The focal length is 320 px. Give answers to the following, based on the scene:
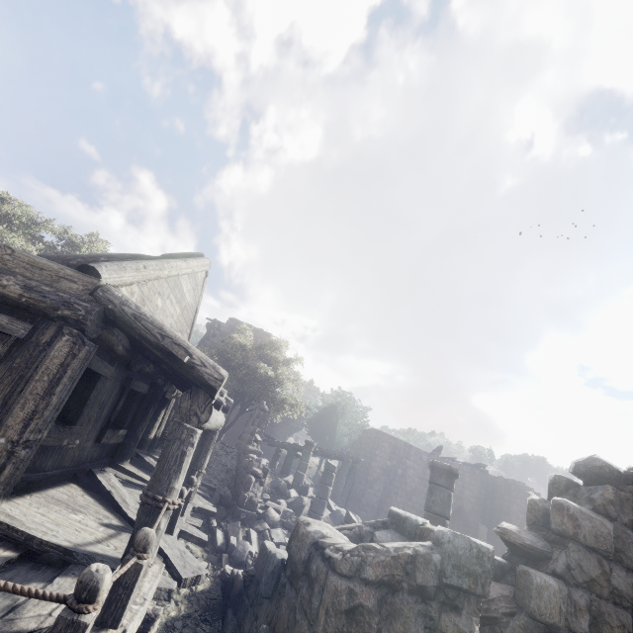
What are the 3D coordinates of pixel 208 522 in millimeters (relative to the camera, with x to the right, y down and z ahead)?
(-3211, 6113, 9383)

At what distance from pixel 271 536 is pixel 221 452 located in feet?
25.5

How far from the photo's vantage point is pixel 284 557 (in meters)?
4.73

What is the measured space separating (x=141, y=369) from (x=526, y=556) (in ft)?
25.9

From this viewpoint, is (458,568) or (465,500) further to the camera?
(465,500)

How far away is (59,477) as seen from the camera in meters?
5.61

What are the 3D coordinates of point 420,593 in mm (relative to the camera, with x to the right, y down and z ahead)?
(865, 2299, 2623)

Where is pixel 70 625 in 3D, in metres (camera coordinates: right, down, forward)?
(-1.50, 1.89, 1.93)

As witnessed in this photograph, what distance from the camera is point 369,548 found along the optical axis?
268cm

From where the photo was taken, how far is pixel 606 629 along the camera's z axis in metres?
3.34

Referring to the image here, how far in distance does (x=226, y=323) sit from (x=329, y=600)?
1082 inches

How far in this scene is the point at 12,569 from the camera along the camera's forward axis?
332cm

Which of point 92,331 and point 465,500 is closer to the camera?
point 92,331

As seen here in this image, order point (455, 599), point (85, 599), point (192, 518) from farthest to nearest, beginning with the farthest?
point (192, 518)
point (455, 599)
point (85, 599)

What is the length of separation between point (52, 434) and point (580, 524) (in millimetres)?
7194

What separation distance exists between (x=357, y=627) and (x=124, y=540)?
13.0ft

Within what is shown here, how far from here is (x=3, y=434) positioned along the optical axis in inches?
153

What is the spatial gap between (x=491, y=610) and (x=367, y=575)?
64.2 inches

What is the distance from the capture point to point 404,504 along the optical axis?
2261cm

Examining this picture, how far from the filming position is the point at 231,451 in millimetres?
16750

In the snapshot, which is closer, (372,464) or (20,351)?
(20,351)

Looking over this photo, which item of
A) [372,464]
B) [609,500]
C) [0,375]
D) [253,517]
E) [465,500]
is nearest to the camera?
[609,500]

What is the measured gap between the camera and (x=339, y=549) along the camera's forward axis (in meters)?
2.74
